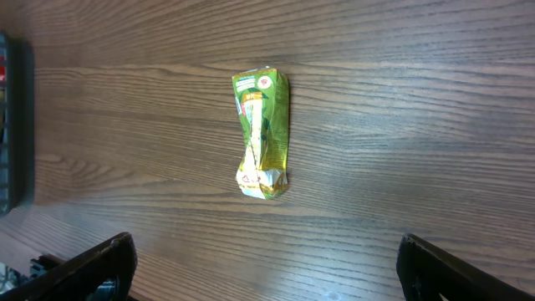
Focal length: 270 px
Please tell me how far I should go up or down in the tool frame to center on the green packet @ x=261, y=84.
Answer:
Up by 0.6 in.
Along the gripper's forward direction, how far do the fingertips have left to the green packet?
[A] 4.4 in
[B] 8.4 in
Answer:
[B] 8.4 in
In which direction and by how much should the end effector translate sideways to align with the green packet?
Answer:
Left by 0.2 in.
